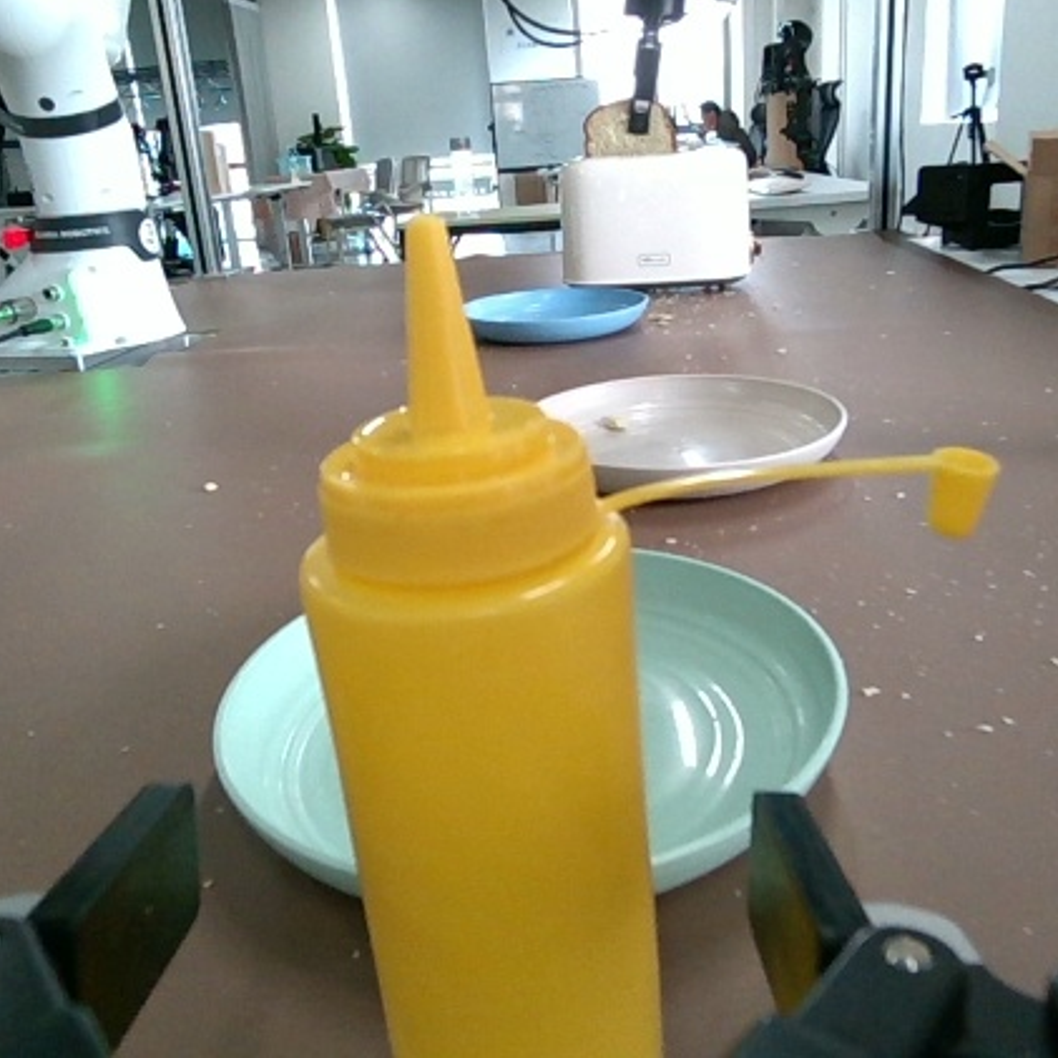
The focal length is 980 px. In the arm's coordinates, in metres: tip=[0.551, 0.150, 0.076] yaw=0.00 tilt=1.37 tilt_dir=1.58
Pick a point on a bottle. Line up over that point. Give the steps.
Bottle: pixel (481, 732)
Going straight down, the gripper lands: below the image
Gap right in the image ~ 0.004 m
Gap up in the image ~ -0.029 m (as if seen from straight overhead; perspective puts the point's pixel above the landing spot)
Image right, in the arm's axes = (cos(yaw), sin(yaw)) = (cos(0.00), sin(0.00)) = (1.000, 0.000)
Image up, in the arm's axes = (-sin(yaw), cos(yaw)) = (0.000, 1.000)
Move = gap right * image right + gap up * image up = 0.004 * (1.000, 0.000) + (-0.029) * (0.000, 1.000) = (0.004, -0.029) m
New position = tip + move = (0.551, 0.150) + (0.004, -0.029) = (0.555, 0.121) m
Length of the move = sqrt(0.004**2 + (-0.029)**2) = 0.029 m
Already lined up (within 0.02 m)? 0.029 >= 0.02, so no
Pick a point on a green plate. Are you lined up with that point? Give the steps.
Green plate: pixel (742, 719)
Going straight down, the gripper lands: below the image
Gap right in the image ~ 0.069 m
Gap up in the image ~ 0.133 m
Image right, in the arm's axes = (cos(yaw), sin(yaw)) = (cos(0.00), sin(0.00)) = (1.000, 0.000)
Image up, in the arm's axes = (-sin(yaw), cos(yaw)) = (0.000, 1.000)
Move = gap right * image right + gap up * image up = 0.069 * (1.000, 0.000) + 0.133 * (0.000, 1.000) = (0.069, 0.133) m
New position = tip + move = (0.551, 0.150) + (0.069, 0.133) = (0.620, 0.283) m
Length of the move = sqrt(0.069**2 + 0.133**2) = 0.150 m
Lined up (within 0.02 m)? 0.150 >= 0.02, so no
